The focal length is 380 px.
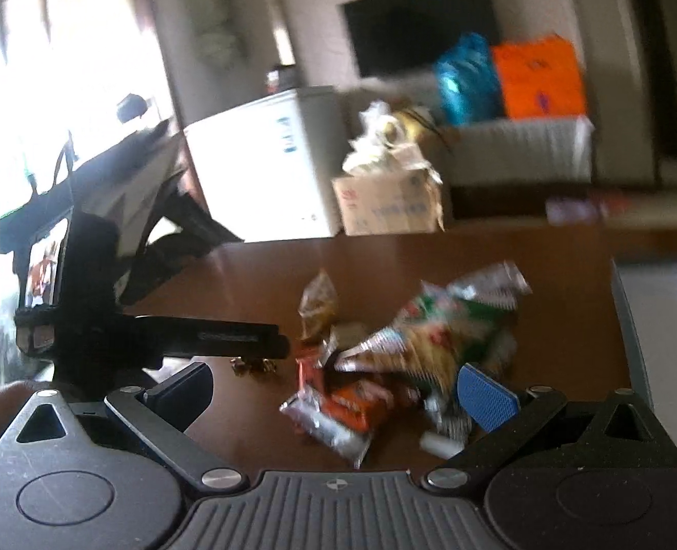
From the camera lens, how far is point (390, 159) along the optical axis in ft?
5.748

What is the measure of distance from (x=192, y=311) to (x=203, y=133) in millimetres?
2017

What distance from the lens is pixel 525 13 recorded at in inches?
65.78

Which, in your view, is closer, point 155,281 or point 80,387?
point 80,387

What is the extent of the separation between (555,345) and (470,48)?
1.961 m

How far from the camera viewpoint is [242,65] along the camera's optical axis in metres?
2.610

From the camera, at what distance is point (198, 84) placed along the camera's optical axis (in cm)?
241.1

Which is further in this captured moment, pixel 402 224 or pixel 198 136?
pixel 198 136

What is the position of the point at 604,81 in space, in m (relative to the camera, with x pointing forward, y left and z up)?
(1.614, -1.564, 1.133)

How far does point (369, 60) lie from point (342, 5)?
1.449 feet

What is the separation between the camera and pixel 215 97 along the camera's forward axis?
2.540 metres

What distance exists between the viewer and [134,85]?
6.970 feet

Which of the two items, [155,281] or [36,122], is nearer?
[155,281]

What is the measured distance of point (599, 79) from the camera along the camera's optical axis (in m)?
1.628

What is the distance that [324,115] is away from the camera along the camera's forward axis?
218.9cm

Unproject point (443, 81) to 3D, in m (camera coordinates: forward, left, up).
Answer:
(1.832, -0.576, 1.053)

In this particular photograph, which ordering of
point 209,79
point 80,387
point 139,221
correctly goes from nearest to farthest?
point 80,387 < point 139,221 < point 209,79

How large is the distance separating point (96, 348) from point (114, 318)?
22 millimetres

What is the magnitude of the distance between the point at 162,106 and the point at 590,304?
272.1 centimetres

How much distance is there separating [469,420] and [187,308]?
0.522 metres

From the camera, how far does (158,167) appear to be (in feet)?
3.941

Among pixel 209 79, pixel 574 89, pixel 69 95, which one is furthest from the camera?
pixel 209 79

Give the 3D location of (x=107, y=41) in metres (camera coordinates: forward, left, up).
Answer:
(1.893, 1.582, 1.602)
